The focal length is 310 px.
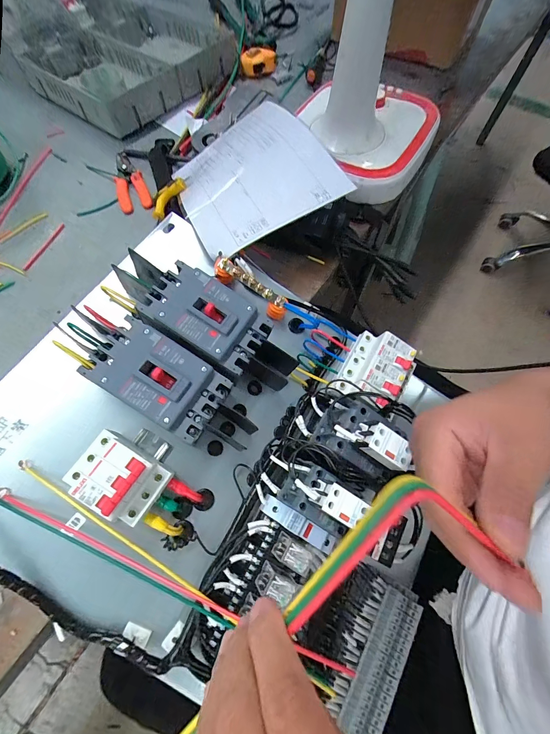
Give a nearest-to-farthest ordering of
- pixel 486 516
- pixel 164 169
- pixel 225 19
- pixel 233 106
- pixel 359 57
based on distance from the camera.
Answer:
1. pixel 486 516
2. pixel 359 57
3. pixel 164 169
4. pixel 233 106
5. pixel 225 19

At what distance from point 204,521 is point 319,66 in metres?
0.938

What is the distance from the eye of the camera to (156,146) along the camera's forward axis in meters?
0.572

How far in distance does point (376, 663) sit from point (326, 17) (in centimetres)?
130.4

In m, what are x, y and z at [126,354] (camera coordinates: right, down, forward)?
(-0.147, -0.012, 0.306)

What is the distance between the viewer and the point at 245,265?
38.3 cm

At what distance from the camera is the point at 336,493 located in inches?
10.02

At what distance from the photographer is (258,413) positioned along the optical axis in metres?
0.379

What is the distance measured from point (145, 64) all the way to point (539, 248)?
4.450 ft

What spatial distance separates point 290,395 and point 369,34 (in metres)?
0.473

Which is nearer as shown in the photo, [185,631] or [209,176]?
[185,631]

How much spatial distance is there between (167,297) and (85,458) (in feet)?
0.586

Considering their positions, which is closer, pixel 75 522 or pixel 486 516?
pixel 486 516

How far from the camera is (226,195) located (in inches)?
16.76

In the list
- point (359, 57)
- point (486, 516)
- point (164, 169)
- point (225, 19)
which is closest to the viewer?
point (486, 516)

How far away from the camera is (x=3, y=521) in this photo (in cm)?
30.9

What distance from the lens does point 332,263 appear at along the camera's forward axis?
1.557ft

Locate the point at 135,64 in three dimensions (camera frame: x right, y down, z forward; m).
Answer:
(-0.293, -0.634, 0.647)

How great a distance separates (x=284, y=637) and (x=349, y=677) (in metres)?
0.220

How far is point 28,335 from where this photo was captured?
428 millimetres

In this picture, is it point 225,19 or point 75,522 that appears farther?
point 225,19

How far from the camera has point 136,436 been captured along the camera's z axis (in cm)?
34.1

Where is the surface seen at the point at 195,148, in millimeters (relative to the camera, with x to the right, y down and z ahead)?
(-146, -399, 564)
